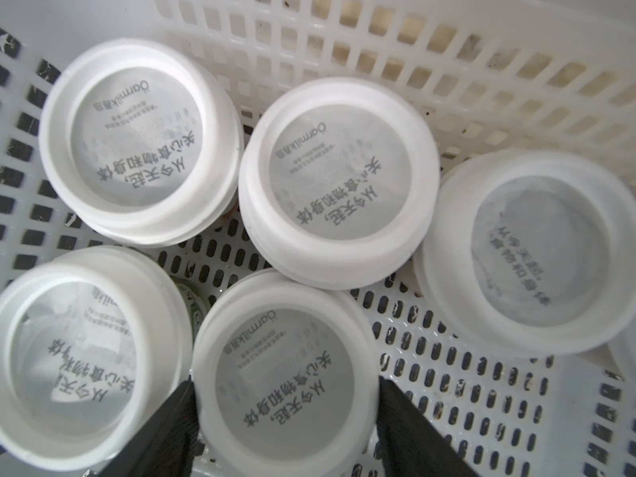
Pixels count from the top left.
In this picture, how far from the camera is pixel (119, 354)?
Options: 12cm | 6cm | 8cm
8cm

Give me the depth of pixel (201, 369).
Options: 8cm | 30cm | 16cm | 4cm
8cm

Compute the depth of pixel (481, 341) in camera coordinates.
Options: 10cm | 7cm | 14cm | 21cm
10cm

